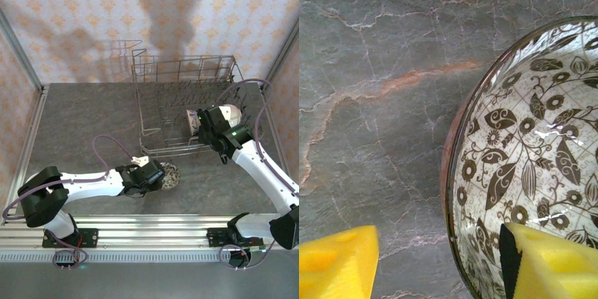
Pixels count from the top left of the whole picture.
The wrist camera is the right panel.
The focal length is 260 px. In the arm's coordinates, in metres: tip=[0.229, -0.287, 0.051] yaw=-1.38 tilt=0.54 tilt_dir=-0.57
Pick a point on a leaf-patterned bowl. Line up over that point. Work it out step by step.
Leaf-patterned bowl: at (556, 149)
Spot straight below the gripper: (438, 237)
Offset right in the picture: about 0.079 m
Offset up in the picture: about 0.026 m
Picture right, in the arm's axes = (cos(yaw), sin(yaw)) = (cos(-1.38), sin(-1.38)) = (0.190, -0.982)
Picture up, in the arm's axes = (-sin(yaw), cos(yaw)) = (0.982, 0.190)
Move = offset right * picture right + offset up * picture up = 0.079 * (0.190, -0.982) + 0.026 * (0.982, 0.190) = (0.041, -0.073) m
Goal = tip + move = (0.229, -0.287) + (0.041, -0.073) = (0.270, -0.360) m
Distance to move = sqrt(0.041^2 + (-0.073)^2) = 0.084 m
Lined up before moving (within 0.02 m)? 0.084 >= 0.02, so no
